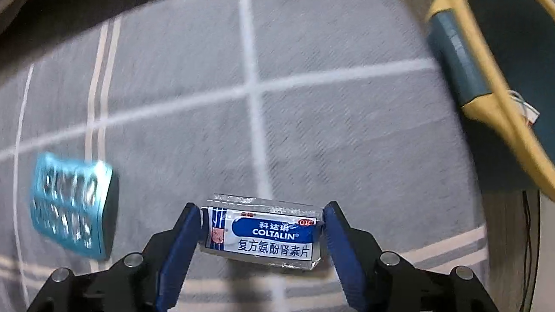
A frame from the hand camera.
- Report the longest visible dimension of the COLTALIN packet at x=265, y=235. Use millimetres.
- 50mm
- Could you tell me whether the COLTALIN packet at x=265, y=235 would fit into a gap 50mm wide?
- Yep
